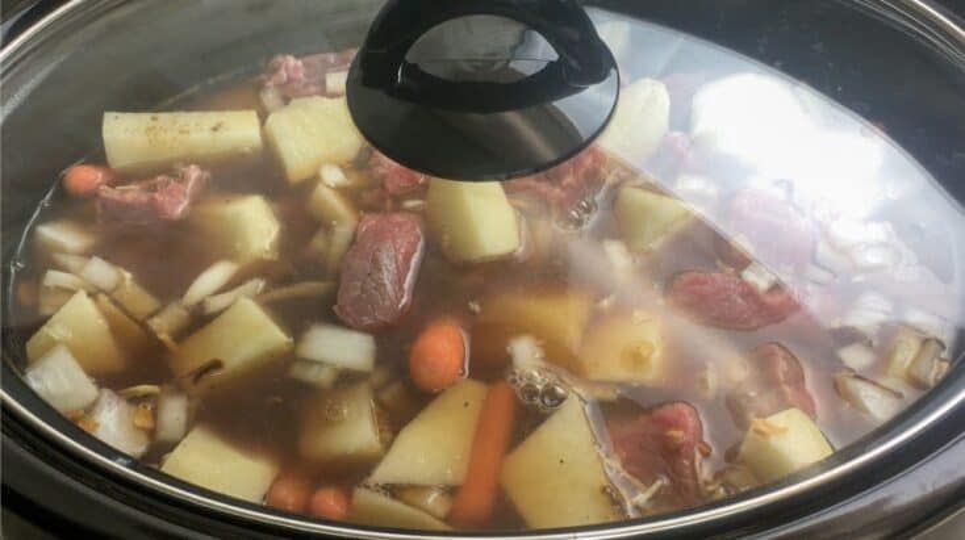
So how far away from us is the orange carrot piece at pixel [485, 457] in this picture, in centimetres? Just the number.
43.4
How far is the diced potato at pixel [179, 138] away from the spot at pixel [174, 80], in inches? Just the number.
1.3
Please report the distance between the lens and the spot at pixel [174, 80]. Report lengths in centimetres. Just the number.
52.1
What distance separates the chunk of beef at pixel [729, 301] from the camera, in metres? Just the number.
0.454
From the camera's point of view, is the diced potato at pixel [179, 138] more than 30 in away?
No
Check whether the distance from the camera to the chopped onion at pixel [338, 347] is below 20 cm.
No
